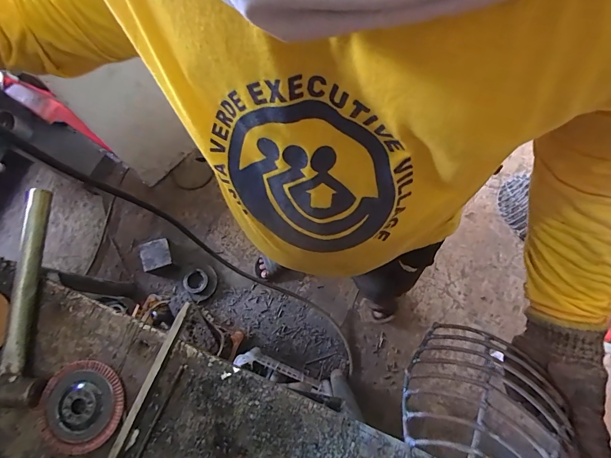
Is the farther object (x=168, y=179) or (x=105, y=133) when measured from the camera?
(x=168, y=179)

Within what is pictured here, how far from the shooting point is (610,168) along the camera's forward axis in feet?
0.962

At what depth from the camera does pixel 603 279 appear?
365mm

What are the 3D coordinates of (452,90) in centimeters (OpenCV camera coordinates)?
(7.4, -6.9, 18.2)

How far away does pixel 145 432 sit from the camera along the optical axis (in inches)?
14.85

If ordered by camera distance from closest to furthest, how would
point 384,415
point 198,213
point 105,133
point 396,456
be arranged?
point 396,456 < point 105,133 < point 384,415 < point 198,213

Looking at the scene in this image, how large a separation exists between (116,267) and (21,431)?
3.194 ft

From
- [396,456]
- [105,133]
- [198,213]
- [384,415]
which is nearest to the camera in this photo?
[396,456]

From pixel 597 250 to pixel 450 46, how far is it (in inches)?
11.39

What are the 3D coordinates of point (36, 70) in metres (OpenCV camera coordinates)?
(-0.282, -0.166, 0.365)

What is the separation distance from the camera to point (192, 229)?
128.5 cm

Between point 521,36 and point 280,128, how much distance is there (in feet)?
0.459

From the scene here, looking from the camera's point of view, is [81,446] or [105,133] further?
[105,133]

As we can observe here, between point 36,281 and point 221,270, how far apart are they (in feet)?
2.881

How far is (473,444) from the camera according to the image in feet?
1.102

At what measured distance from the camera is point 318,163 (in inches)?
10.32

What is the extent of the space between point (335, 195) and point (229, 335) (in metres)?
1.023

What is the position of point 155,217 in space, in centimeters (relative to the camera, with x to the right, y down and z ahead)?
(-56.4, -4.3, 132.7)

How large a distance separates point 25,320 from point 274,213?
1.034ft

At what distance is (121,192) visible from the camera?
1.339 metres

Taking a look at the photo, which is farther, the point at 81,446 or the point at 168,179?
the point at 168,179

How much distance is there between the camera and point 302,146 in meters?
0.251

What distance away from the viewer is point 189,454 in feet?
1.227
